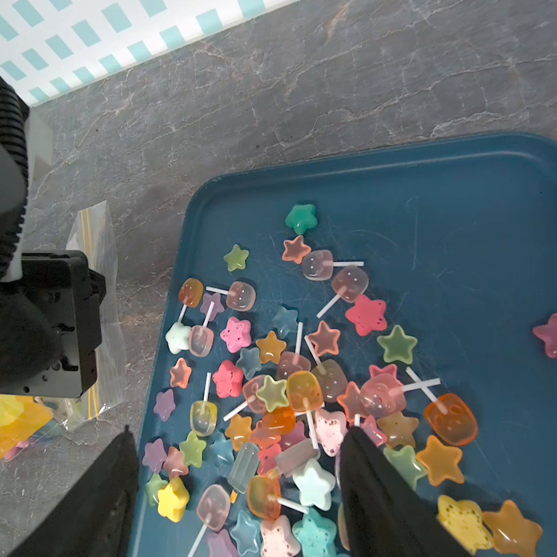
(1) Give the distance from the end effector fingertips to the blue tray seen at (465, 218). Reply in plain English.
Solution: The gap is 20.8 cm.
